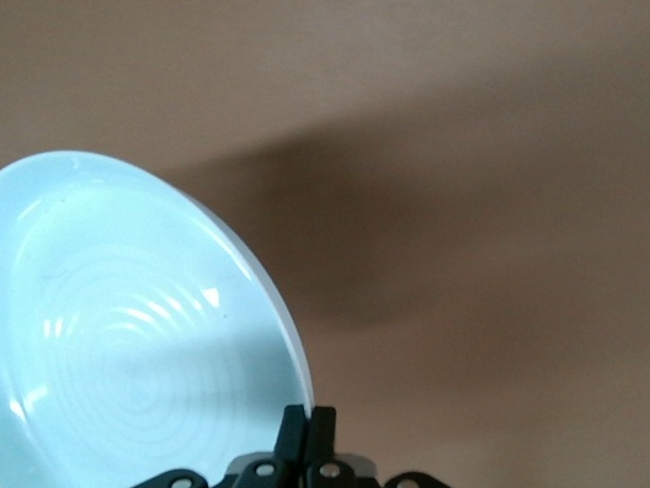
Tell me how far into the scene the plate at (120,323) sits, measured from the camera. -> 0.210 metres
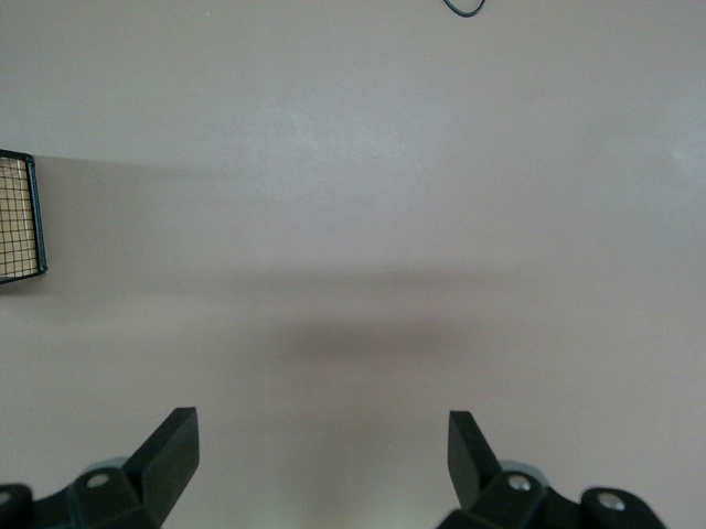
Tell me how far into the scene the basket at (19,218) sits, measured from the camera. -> 0.542 metres
